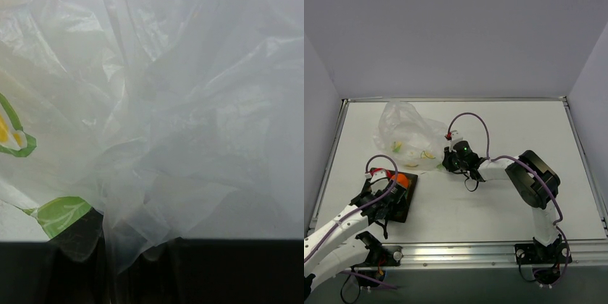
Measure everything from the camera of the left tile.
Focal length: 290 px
Question: What's the z-distance of the spot at pixel 188,216 from the camera? No need to be exact.
Answer: around 0.14 m

Question: Compute the depth of the spot at pixel 200,221 in camera coordinates. No need to be exact.
Answer: around 0.14 m

Question: What distance separates the spot at pixel 113,103 from the camera? No need to be exact.
Answer: around 0.15 m

Question: Any idea how far the spot at pixel 188,216 is from the spot at pixel 160,136? No need to be exact.
Answer: around 0.04 m

